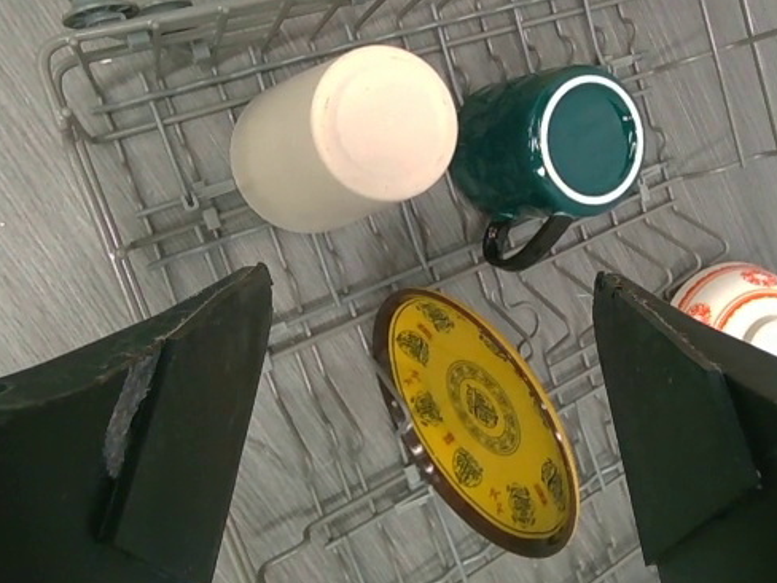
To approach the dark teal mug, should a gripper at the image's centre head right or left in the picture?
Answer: Right
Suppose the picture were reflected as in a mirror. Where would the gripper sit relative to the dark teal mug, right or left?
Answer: Right
